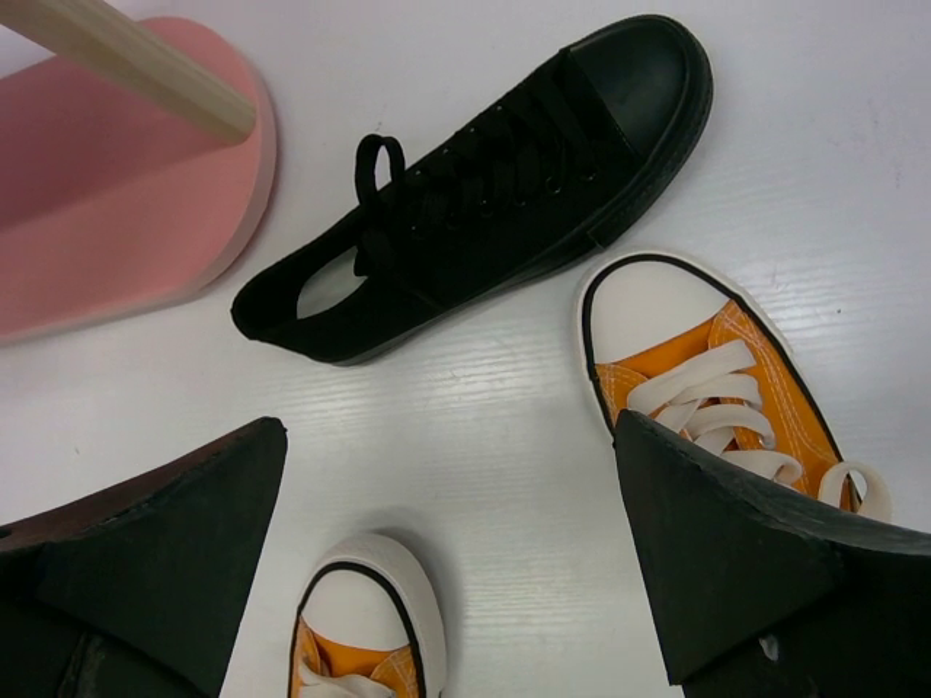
Operator: To push the orange shoe @ (370, 640) toward the black shoe @ (554, 170), should I put my hand on the left or right side of the orange shoe @ (370, 640), as seen from the camera?
Options: left | right
Robot: left
Operator: A vertical line sweeps across the photo from left to right. Which does it reach last, the orange shoe @ (370, 640) or the black shoe @ (554, 170)?
Options: the black shoe | the orange shoe
Robot: the black shoe
